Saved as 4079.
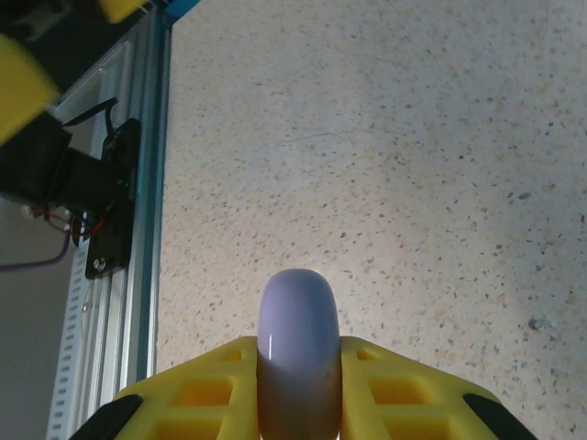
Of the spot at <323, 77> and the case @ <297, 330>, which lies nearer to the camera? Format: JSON {"answer": "case @ <297, 330>"}
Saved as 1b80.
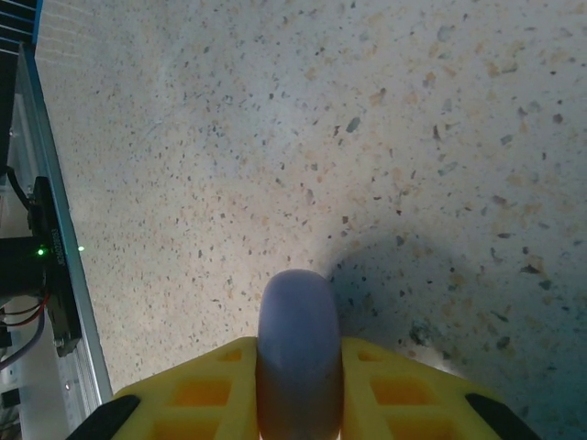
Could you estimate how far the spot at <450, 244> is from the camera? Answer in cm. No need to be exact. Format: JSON {"answer_cm": 9}
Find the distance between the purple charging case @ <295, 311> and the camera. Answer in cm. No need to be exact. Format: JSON {"answer_cm": 8}
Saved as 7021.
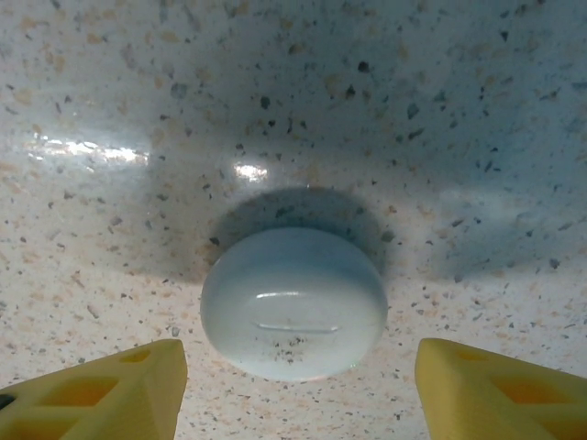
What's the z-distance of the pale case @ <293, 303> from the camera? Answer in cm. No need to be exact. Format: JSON {"answer_cm": 8}
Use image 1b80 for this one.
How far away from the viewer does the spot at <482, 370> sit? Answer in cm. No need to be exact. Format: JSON {"answer_cm": 9}
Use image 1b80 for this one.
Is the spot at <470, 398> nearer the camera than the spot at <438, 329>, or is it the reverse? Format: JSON {"answer": "spot at <470, 398>"}
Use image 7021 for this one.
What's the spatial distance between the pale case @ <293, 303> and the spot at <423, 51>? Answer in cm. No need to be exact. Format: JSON {"answer_cm": 6}
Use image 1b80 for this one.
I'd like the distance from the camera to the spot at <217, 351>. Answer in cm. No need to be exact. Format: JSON {"answer_cm": 8}
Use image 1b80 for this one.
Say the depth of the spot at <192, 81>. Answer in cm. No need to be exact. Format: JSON {"answer_cm": 18}
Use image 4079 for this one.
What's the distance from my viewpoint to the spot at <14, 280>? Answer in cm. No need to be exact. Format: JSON {"answer_cm": 53}
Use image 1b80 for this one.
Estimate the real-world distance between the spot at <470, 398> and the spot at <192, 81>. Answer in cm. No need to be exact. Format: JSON {"answer_cm": 17}
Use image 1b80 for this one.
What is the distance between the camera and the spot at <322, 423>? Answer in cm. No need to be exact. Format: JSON {"answer_cm": 8}
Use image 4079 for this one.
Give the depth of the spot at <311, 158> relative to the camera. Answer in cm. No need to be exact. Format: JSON {"answer_cm": 28}
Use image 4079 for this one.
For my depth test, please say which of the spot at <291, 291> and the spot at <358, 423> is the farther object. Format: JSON {"answer": "spot at <291, 291>"}
